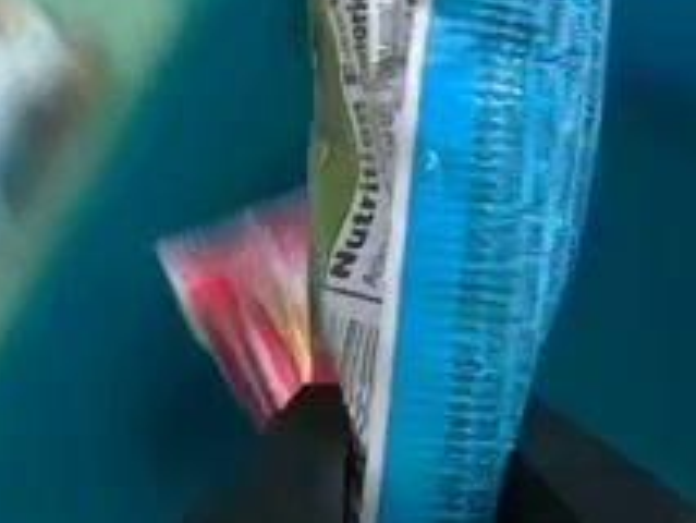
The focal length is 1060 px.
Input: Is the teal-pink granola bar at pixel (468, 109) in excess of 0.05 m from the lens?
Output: Yep.
